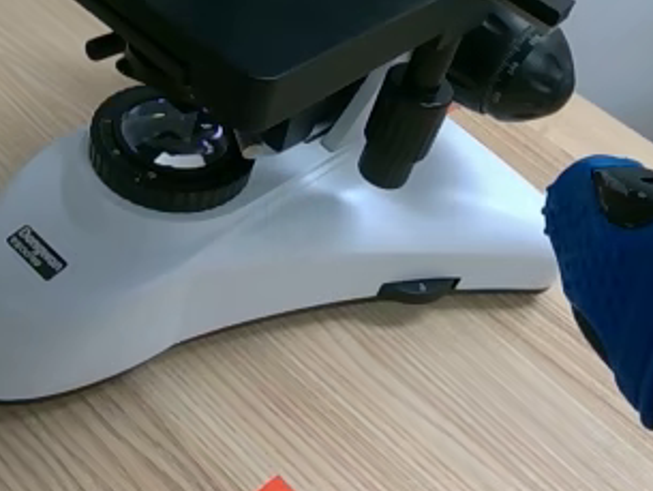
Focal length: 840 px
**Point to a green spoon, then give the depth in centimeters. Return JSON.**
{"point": null, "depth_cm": null}

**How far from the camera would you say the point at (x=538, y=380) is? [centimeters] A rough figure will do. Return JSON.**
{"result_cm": 41}

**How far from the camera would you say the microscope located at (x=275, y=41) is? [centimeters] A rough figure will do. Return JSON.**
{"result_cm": 21}

